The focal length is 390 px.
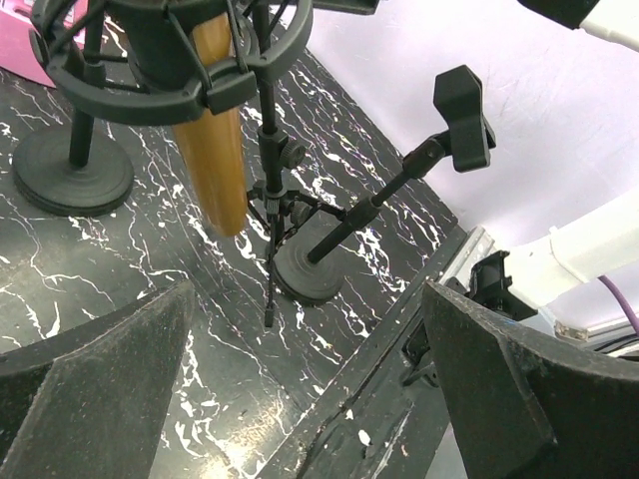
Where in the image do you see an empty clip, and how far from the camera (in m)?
[462,115], 0.302 m

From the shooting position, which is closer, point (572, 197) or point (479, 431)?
point (479, 431)

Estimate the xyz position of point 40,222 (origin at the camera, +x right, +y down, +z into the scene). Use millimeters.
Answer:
(-257, -20, 365)

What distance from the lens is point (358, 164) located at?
68.2 cm

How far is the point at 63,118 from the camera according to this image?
43.0 centimetres

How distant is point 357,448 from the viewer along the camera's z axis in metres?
0.423

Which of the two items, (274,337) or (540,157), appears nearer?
(274,337)

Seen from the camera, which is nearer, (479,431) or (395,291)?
(479,431)

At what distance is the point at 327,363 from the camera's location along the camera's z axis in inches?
17.86

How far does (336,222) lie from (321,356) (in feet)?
0.667

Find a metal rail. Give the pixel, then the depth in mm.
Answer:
[400,379], 502 mm

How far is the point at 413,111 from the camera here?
2.448 ft

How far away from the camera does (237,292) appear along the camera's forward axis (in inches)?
17.21

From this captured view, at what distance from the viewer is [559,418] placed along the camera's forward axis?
0.226 feet

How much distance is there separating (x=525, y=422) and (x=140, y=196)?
17.06 inches

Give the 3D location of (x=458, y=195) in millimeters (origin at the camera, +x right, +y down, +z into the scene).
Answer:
(292, -95, 778)

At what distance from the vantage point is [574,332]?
0.756 m

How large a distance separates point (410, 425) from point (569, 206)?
48.4cm
